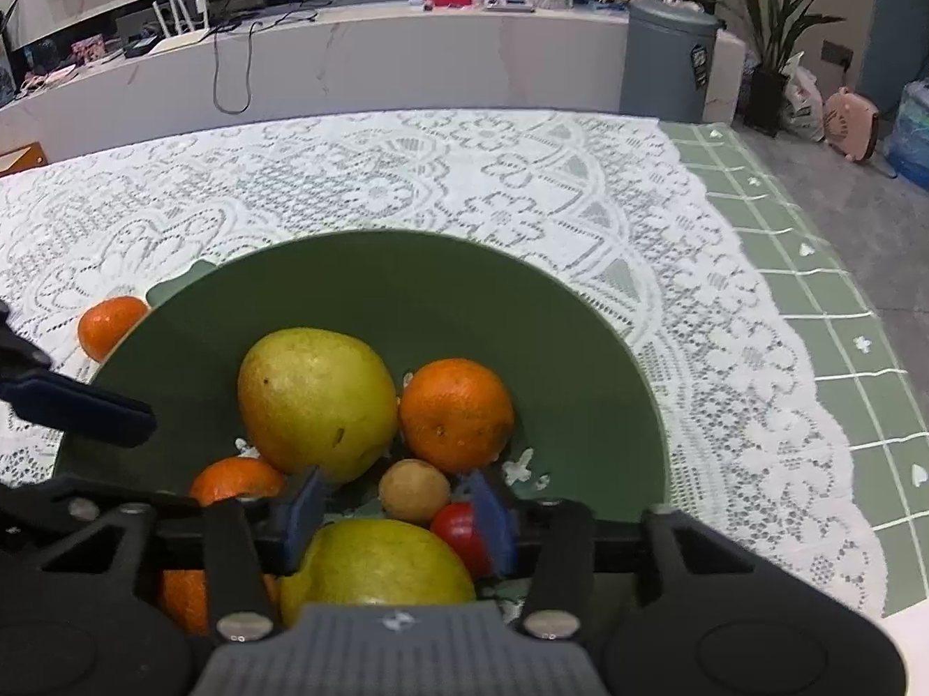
Is the pixel column number of the grey bin @ column 669, row 56 higher than that of the image's centre column?
Answer:
yes
If fog creeps into the image from the top edge, which of the orange @ column 456, row 406 or the small red fruit @ column 451, row 526 is swallowed first?
Answer:
the orange
